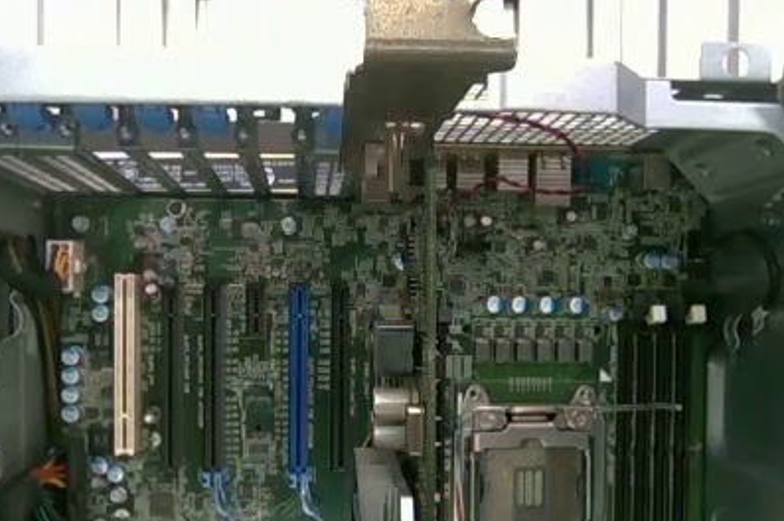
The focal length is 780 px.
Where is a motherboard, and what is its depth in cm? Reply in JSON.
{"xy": [245, 338], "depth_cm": 38.1}
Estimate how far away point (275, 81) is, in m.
0.23
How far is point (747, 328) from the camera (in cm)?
36.0
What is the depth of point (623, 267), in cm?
39.1
